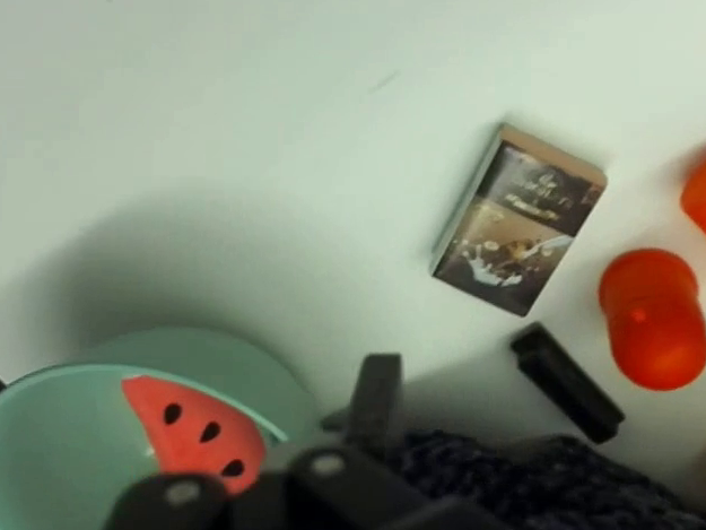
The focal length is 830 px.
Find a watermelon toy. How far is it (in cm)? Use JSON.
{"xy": [205, 437], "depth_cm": 39.7}
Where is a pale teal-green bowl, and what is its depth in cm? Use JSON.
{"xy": [59, 452], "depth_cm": 40.3}
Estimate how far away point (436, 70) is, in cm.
34.3
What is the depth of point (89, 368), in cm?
32.5
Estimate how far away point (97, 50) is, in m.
0.350
